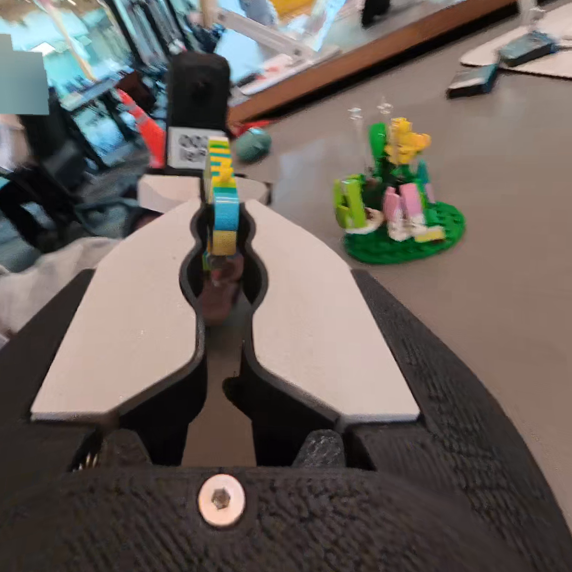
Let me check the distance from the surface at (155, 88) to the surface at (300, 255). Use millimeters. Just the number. 4463
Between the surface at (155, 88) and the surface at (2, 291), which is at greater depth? surface at (155, 88)
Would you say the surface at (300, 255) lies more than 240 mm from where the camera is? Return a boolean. false
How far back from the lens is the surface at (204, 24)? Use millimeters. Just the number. 489
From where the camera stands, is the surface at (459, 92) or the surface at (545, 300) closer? surface at (545, 300)
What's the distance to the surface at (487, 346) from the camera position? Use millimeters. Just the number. 214
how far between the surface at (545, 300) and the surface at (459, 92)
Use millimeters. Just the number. 293
